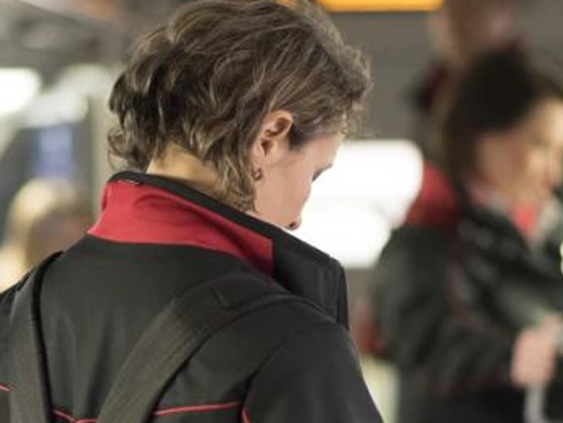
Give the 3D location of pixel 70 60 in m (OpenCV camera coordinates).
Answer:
(-1.00, -0.71, 8.89)

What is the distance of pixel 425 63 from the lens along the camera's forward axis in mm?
12145

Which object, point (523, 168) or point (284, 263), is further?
point (523, 168)

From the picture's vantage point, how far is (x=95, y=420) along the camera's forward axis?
2.24m

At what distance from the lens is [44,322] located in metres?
2.33

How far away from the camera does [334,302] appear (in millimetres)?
2357

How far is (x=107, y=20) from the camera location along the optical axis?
330 inches

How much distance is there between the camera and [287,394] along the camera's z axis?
2129mm

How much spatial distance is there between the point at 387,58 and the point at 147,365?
397 inches

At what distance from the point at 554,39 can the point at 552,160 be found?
702cm

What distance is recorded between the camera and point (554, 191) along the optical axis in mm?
5794

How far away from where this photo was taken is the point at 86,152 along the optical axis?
980cm

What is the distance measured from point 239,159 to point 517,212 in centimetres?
311

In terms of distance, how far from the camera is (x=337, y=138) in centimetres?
238

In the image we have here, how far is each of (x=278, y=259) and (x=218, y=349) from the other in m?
0.18

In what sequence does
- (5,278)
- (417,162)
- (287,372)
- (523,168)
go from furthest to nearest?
(417,162) → (5,278) → (523,168) → (287,372)

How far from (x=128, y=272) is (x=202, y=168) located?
156mm

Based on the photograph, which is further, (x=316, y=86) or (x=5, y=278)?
(x=5, y=278)

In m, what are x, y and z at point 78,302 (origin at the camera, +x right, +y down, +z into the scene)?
(-0.25, 0.11, 2.30)

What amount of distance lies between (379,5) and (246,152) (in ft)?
33.0

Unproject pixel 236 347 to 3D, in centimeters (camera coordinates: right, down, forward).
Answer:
(-5, 16, 216)

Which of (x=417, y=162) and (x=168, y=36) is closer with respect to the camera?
(x=168, y=36)

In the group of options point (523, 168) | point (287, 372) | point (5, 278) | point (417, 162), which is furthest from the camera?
point (417, 162)
